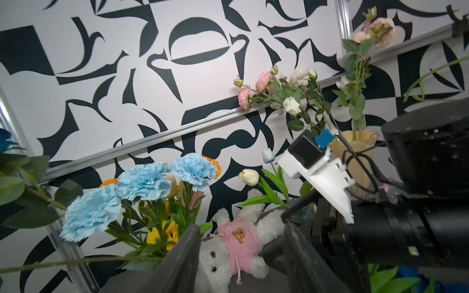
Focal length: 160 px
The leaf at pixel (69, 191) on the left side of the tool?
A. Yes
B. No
A
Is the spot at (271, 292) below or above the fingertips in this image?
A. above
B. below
B
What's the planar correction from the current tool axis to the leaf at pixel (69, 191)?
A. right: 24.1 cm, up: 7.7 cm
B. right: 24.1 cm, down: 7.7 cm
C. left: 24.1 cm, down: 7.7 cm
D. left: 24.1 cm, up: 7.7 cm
C
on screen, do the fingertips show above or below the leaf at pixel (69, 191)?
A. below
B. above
A
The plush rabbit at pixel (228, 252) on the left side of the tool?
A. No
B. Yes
B
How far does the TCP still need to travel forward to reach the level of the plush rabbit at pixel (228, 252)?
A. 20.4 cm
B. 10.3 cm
A
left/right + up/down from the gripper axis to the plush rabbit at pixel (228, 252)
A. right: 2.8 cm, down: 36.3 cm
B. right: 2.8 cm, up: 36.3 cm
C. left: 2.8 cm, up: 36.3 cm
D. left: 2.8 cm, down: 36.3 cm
D
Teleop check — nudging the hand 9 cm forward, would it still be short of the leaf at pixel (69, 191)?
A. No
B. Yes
B
